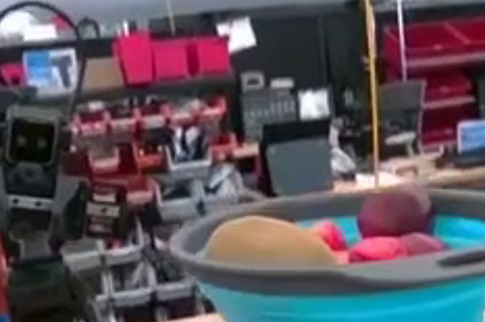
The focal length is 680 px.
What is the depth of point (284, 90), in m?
4.58
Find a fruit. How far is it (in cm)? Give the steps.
Location: (396, 212)
Endpoints: (359, 219), (432, 206)
Size in pixels = sqrt((432 - 359)^2 + (219 - 206)^2) = 74 px
Real size: about 4.6 cm
Depth = focal length * real size / size in pixels = 680 * 4.6 / 74 = 42.3 cm
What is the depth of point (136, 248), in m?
2.43
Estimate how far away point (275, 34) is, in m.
4.90
